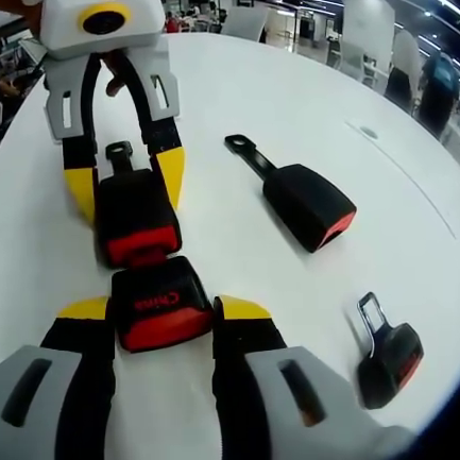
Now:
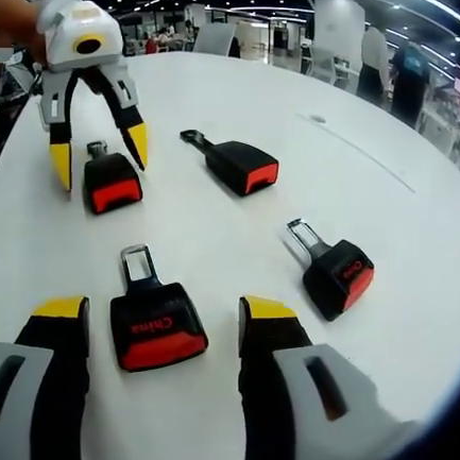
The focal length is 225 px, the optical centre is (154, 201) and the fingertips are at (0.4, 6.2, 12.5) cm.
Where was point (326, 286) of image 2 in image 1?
[378, 377]
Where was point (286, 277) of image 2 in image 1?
[341, 359]
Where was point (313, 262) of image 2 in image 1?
[375, 351]
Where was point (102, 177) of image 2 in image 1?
[124, 221]
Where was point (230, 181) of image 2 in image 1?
[295, 226]
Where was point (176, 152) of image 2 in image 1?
[222, 164]
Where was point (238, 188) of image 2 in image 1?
[307, 241]
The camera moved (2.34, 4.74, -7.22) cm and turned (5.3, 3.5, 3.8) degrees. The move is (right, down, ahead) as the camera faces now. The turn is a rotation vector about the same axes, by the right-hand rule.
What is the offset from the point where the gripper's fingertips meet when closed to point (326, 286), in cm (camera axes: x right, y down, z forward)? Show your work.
Same point in image 1: (378, 377)
Lens distortion: too large to triangulate
Depth ~ 11.1 cm
Right of the camera ~ 11.7 cm
Down from the camera ~ 5.8 cm
Offset = (right, down, depth) - fingertips = (11.7, 5.8, 11.1) - (0.4, 6.2, 12.5) = (11.3, -0.4, -1.4) cm
Between the fingers? no
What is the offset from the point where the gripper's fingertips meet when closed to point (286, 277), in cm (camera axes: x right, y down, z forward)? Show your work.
Same point in image 1: (341, 359)
Lens distortion: too large to triangulate
Depth ~ 14.4 cm
Right of the camera ~ 10.1 cm
Down from the camera ~ 5.9 cm
Offset = (right, down, depth) - fingertips = (10.1, 5.9, 14.4) - (0.4, 6.2, 12.5) = (9.7, -0.3, 1.9) cm
Between the fingers? no
